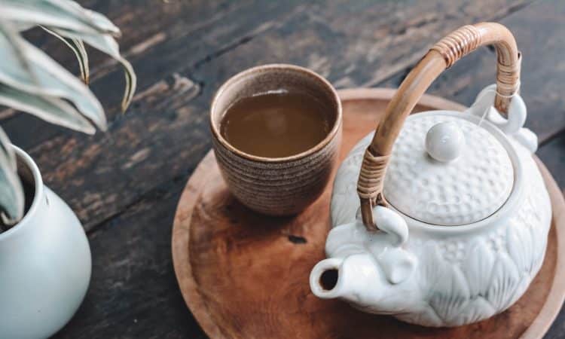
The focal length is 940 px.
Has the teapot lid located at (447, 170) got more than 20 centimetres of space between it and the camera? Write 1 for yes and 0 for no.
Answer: 1
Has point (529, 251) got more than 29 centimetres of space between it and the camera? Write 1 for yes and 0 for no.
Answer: 1
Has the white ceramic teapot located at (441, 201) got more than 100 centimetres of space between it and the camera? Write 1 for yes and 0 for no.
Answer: 0
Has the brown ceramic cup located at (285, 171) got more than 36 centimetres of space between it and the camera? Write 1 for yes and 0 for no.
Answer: 1
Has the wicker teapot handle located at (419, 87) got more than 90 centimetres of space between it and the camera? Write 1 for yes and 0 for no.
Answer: 0
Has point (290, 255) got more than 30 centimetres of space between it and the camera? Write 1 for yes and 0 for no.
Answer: 1
